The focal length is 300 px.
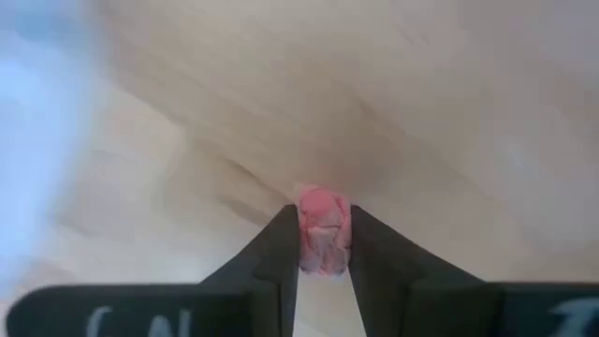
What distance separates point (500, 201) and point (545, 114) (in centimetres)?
3.5

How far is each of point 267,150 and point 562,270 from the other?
0.434 feet

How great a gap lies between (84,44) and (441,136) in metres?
0.14

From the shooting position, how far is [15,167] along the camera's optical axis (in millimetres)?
130

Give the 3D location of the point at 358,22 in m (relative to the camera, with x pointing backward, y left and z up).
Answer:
(-0.103, -0.021, 0.049)

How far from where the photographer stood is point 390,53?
0.344ft

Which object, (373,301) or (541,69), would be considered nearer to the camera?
(373,301)

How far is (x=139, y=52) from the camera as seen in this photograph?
0.11 metres

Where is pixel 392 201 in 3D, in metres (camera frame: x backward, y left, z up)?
(-0.124, -0.039, -0.014)

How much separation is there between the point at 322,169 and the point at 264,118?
31 mm

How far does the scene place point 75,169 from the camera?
0.13 meters

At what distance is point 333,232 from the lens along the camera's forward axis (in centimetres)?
10.5

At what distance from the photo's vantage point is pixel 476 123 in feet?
0.36

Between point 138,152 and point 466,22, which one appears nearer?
point 466,22

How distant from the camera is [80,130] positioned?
120 mm

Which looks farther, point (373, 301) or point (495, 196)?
point (495, 196)

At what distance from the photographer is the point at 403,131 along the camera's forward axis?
4.50 inches
